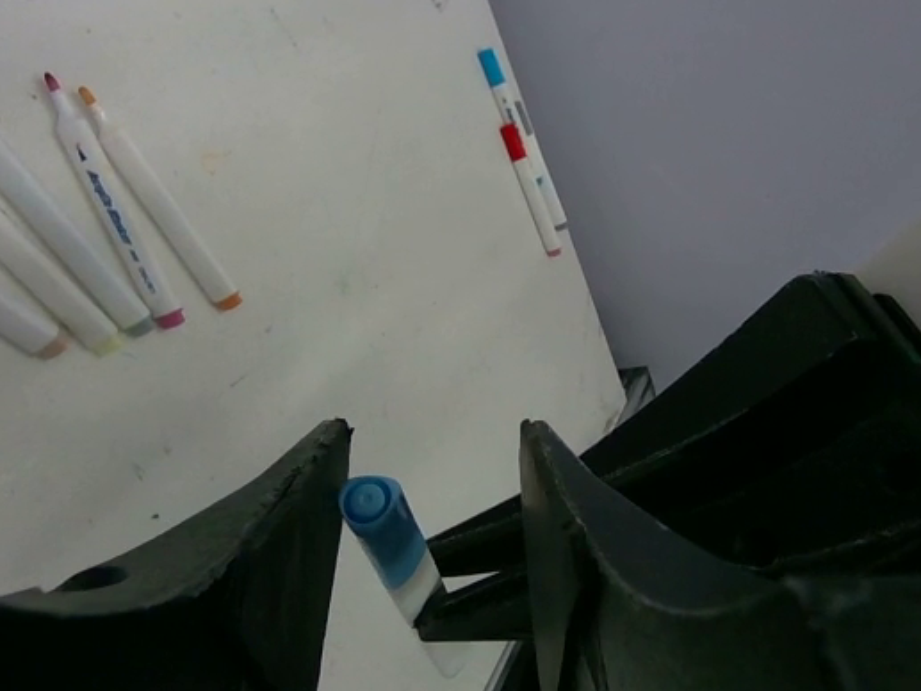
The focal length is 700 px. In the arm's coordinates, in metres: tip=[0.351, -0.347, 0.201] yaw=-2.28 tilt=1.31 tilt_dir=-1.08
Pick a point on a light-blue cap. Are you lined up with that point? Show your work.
Light-blue cap: at (373, 503)
Where the gripper would land if lowered straight down: (39, 461)
Offset right in the image ≈ -0.018 m (as if seen from straight overhead; perspective puts the point's pixel right of the landing spot)
Offset up in the image ≈ -0.016 m
Image right, in the arm's axes = (cos(yaw), sin(yaw)) = (cos(-2.28), sin(-2.28)) = (-0.651, -0.759)
Image up, in the arm's axes = (-sin(yaw), cos(yaw)) = (0.759, -0.651)
Move = offset right * image right + offset up * image up = -0.018 * (-0.651, -0.759) + (-0.016) * (0.759, -0.651) = (0.000, 0.024) m
Target = tip + move = (0.351, -0.347) + (0.000, 0.024) = (0.351, -0.323) m
Length of the move = sqrt(0.000^2 + 0.024^2) = 0.024 m
Lined up (within 0.02 m)? 0.024 >= 0.02, so no
